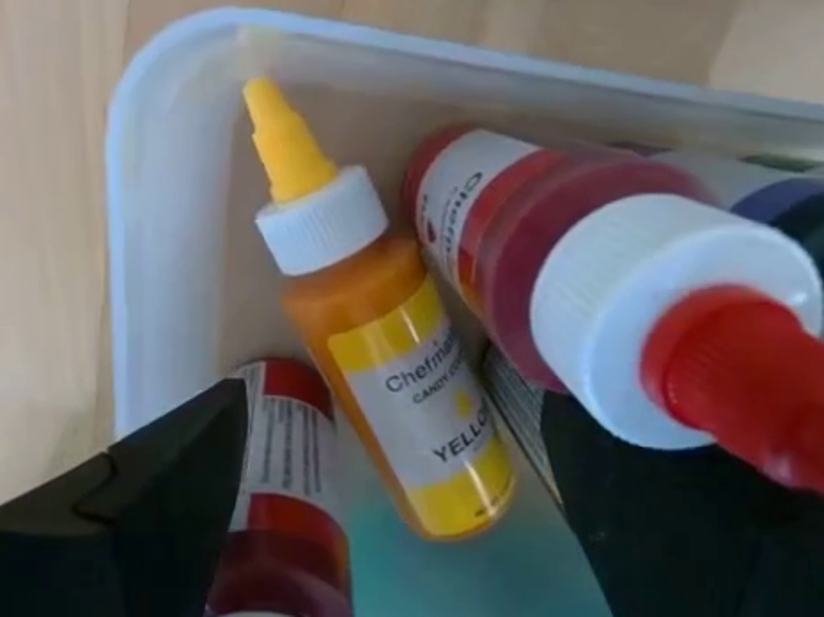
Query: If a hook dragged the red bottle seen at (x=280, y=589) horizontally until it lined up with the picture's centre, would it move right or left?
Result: right
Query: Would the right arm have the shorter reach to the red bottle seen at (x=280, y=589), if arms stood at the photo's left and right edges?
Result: no
